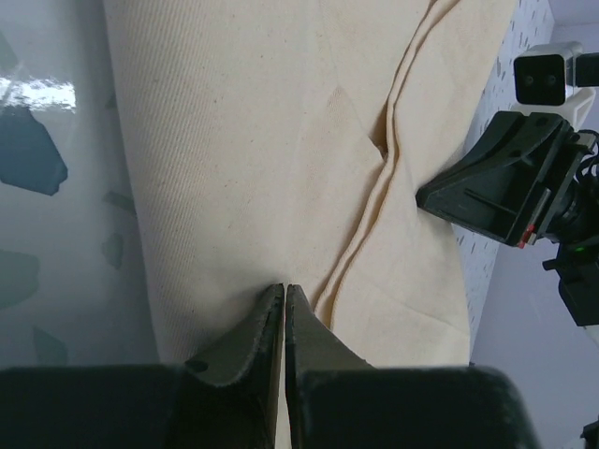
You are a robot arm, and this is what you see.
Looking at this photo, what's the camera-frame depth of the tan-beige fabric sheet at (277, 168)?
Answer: Maybe 13 cm.
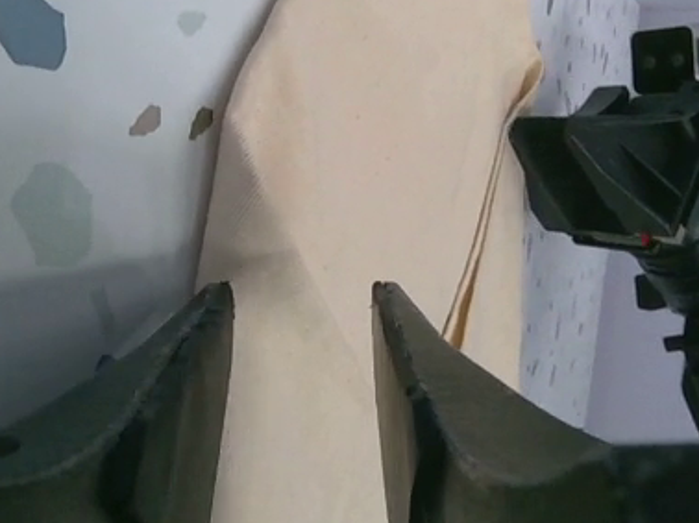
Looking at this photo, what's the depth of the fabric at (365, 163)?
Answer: Maybe 22 cm.
